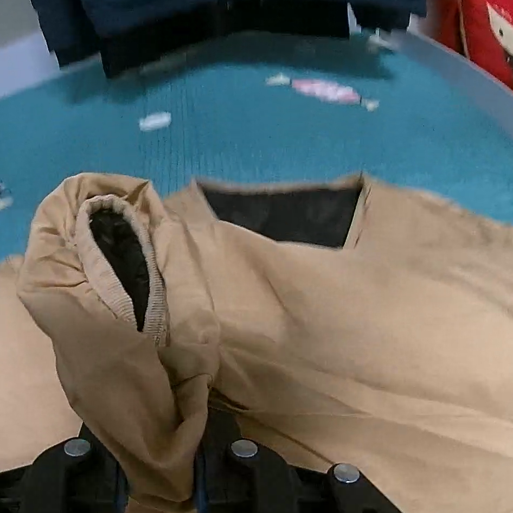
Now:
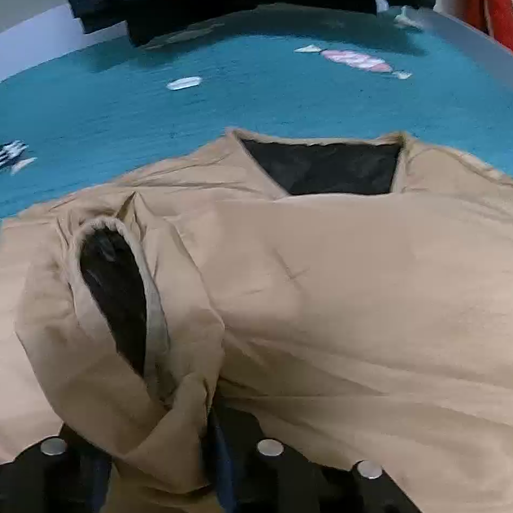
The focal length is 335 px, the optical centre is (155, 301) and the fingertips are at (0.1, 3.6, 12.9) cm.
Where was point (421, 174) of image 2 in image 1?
[378, 218]
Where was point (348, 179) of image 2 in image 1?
[305, 226]
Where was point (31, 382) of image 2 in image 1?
[23, 423]
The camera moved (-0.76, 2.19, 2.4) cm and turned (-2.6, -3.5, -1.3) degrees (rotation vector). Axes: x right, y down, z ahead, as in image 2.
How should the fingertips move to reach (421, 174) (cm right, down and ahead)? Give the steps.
In image 1: (378, 218)
Lens distortion: too large to triangulate
Depth by eye ≈ 16.3 cm
Right of the camera ≈ 18.3 cm
Down from the camera ≈ -8.7 cm
From the fingertips = (right, down, depth) - fingertips = (18.3, -8.7, 16.3) - (0.1, 3.6, 12.9) = (18.2, -12.3, 3.4) cm
Between the fingers? no
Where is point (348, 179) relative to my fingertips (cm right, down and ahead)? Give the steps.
In image 1: (305, 226)
Lens distortion: too large to triangulate
Depth by eye ≈ 19.2 cm
Right of the camera ≈ 13.3 cm
Down from the camera ≈ -8.4 cm
From the fingertips = (right, down, depth) - fingertips = (13.3, -8.4, 19.2) - (0.1, 3.6, 12.9) = (13.2, -12.0, 6.3) cm
Between the fingers? no
